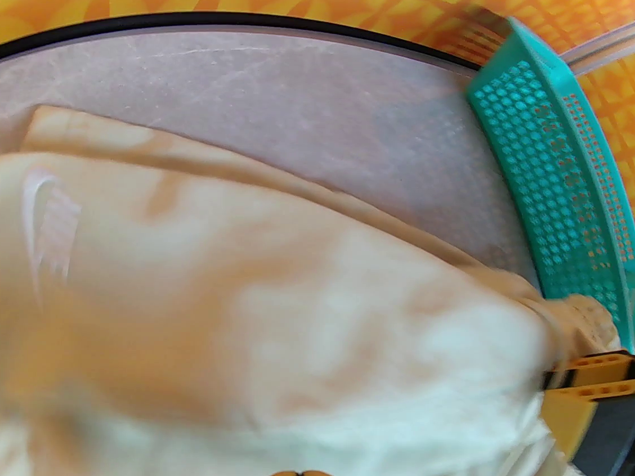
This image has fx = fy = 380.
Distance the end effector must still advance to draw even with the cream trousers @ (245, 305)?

About 0.070 m.

